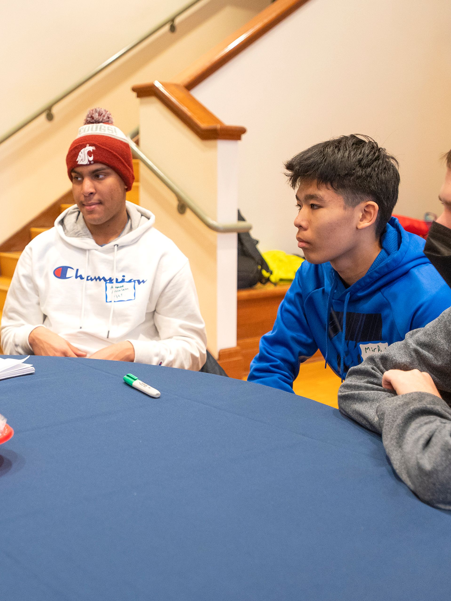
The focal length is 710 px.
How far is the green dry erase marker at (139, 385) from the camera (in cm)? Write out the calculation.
Edges: (124, 376), (159, 397)
Actual size across the view ~ 8.0 cm
Apparent size = sqrt((159 - 124)**2 + (397 - 376)**2) = 41 px
Distance from the camera = focal length * actual size / apparent size = 710 * 8.0 / 41 = 138.5 cm
